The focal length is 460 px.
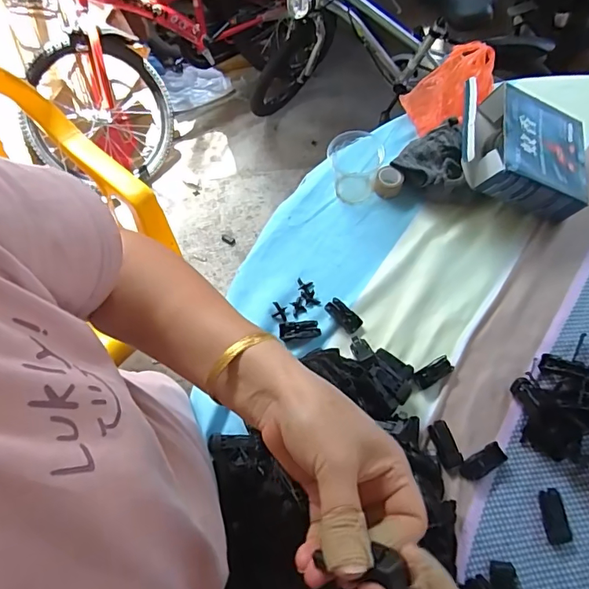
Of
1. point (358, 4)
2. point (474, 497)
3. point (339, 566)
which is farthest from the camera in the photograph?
point (358, 4)

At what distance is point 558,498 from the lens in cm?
46.8

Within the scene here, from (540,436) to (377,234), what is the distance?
303mm

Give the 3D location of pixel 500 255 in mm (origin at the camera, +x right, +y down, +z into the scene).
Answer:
(267, -51, 595)

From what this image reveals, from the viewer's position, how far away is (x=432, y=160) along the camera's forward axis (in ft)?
2.034

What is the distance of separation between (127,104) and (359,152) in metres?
1.319

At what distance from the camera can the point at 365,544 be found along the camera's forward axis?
21.6cm

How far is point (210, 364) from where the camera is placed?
0.974 feet

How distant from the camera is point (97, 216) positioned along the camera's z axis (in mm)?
288

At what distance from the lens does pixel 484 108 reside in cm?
63.4

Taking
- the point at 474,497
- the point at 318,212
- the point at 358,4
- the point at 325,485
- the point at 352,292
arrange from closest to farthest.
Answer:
the point at 325,485 → the point at 474,497 → the point at 352,292 → the point at 318,212 → the point at 358,4

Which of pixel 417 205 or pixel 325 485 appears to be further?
pixel 417 205

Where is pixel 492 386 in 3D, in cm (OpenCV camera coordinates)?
(22.5, 10.4, 52.6)

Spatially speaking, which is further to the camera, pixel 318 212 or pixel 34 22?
pixel 34 22

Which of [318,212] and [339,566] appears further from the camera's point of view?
[318,212]

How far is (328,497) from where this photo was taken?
0.751 feet

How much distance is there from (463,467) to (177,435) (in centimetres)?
30.9

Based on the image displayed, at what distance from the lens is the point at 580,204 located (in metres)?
0.581

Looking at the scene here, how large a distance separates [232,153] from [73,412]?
172.0 cm

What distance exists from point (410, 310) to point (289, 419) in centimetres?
34.6

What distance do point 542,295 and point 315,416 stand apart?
44.3 centimetres

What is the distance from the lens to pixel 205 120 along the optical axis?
1900 millimetres

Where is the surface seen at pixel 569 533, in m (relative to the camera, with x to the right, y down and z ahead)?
(0.271, 0.236, 0.460)
